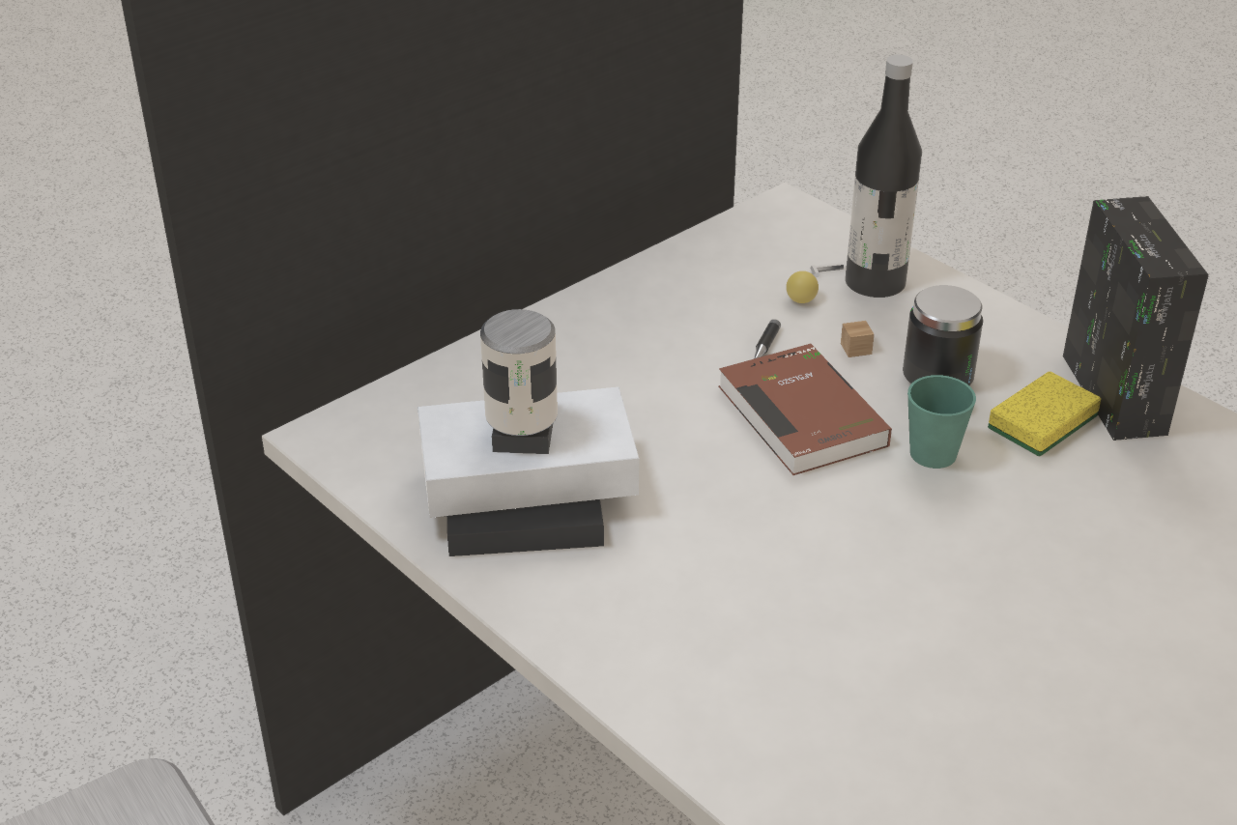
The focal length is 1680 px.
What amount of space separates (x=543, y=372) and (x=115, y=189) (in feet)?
7.875

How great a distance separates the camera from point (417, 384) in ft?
6.367

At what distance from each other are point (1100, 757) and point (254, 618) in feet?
3.630

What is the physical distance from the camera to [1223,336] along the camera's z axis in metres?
3.309

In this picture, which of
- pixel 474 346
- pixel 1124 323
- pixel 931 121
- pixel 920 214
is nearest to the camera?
pixel 1124 323

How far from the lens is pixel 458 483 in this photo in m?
1.688

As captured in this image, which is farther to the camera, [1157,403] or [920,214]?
[920,214]

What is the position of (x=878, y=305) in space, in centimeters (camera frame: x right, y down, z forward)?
(32.0, -13.1, 206.8)

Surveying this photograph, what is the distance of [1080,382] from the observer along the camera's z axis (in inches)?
76.12

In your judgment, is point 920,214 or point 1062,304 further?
point 920,214

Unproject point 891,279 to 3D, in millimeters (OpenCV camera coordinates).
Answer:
(336, -163, 2069)

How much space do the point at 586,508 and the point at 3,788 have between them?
1182 millimetres

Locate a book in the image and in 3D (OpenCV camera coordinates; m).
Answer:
[804,409], at (0.206, -0.004, 1.860)

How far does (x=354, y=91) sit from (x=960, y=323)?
2.359 ft

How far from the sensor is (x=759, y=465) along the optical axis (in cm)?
182.3

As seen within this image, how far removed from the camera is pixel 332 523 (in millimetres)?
2165

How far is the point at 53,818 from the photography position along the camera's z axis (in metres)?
1.797

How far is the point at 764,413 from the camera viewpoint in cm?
185.3

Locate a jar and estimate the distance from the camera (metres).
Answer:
[943,334], 1.870 metres
